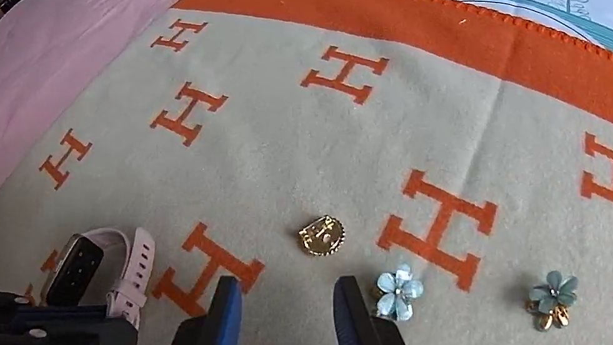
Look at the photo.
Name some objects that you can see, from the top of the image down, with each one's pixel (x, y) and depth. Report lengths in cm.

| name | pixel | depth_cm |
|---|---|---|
| gold round brooch | [323, 236] | 16.7 |
| pink strap smartwatch | [80, 258] | 17.7 |
| light blue flower earring | [399, 288] | 13.5 |
| light blue flower earring | [550, 302] | 11.3 |

